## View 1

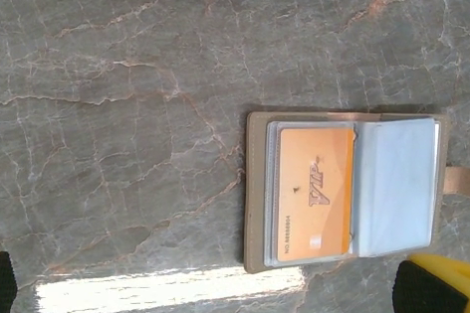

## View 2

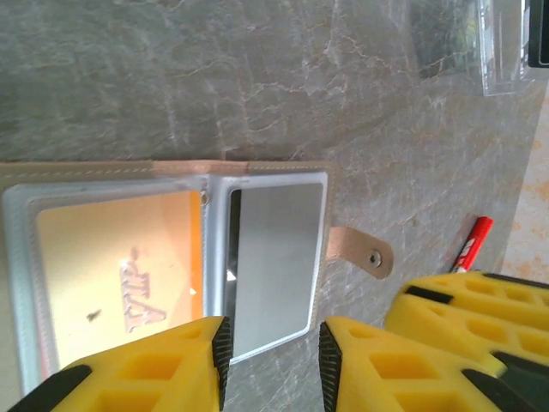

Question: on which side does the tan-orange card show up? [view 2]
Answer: left

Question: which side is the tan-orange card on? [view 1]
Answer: right

